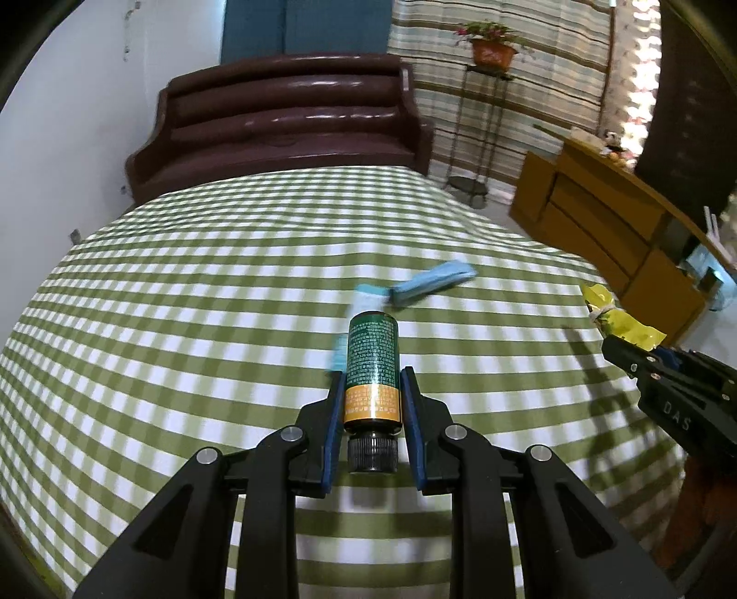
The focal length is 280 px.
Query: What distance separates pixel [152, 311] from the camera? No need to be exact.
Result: 19 centimeters
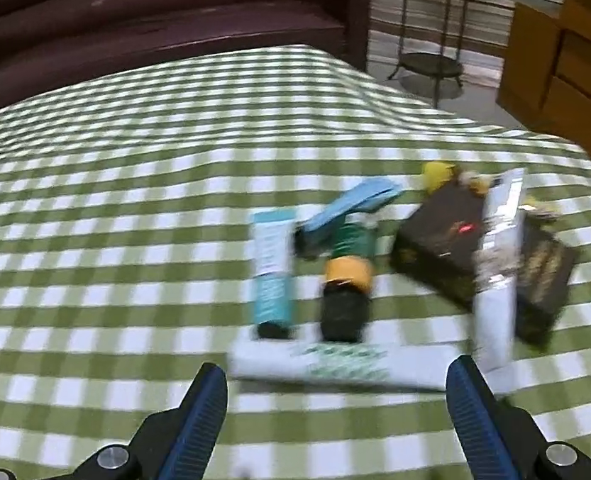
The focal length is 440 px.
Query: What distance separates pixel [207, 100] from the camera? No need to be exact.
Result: 42 centimeters
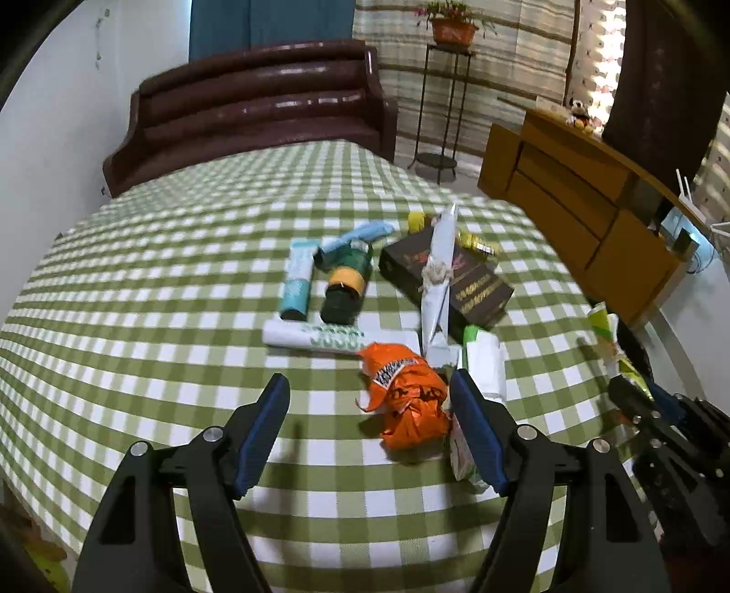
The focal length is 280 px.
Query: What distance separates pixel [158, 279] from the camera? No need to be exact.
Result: 20 centimeters
